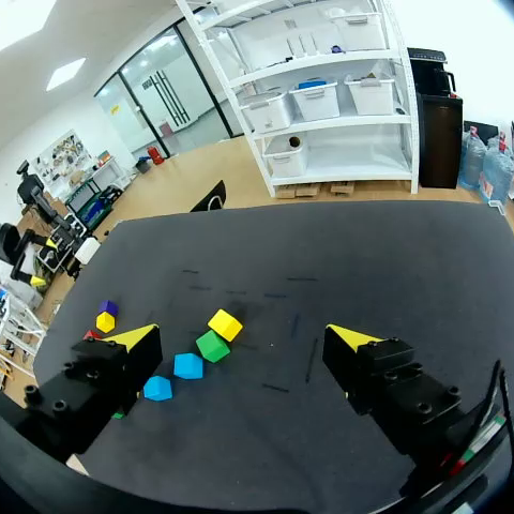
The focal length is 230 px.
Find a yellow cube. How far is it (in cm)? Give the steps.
Location: (223, 321)
Edges: (213, 316), (237, 334)
Size in pixels = √((237 - 213)² + (334 - 316)²) = 30 px
Real size ≈ 4.2 cm
Depth = focal length × real size / size in pixels = 230 × 4.2 / 30 = 32.2 cm
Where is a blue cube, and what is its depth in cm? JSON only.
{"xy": [186, 363], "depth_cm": 26.6}
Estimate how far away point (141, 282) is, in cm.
47.2
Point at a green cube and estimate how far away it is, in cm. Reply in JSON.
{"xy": [213, 347], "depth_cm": 27.0}
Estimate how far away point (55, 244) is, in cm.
272.2
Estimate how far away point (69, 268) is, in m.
2.695
